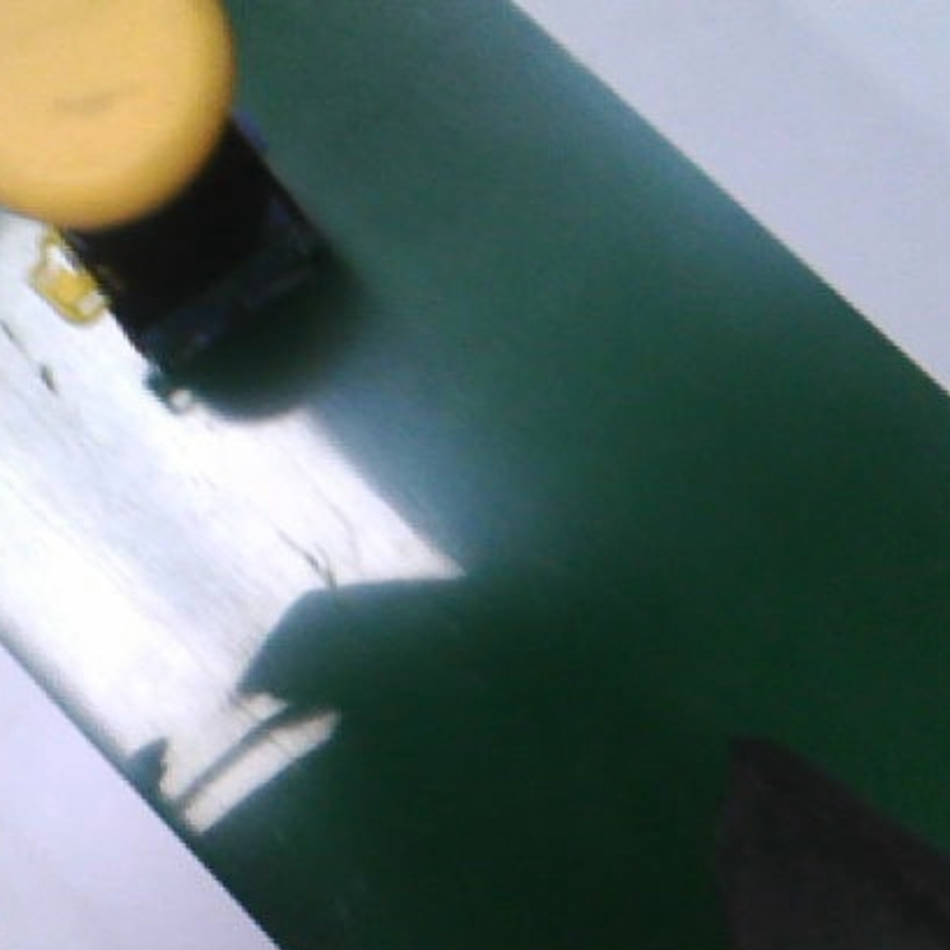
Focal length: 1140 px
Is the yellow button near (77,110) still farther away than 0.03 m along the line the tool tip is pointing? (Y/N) N.
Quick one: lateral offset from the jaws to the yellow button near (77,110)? Left 0.027 m.
